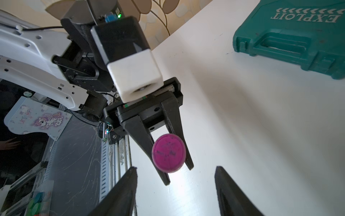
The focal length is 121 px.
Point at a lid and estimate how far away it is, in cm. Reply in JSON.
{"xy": [168, 152], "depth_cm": 12.3}
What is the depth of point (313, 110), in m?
0.230
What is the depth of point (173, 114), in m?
0.153
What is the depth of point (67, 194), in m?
0.447
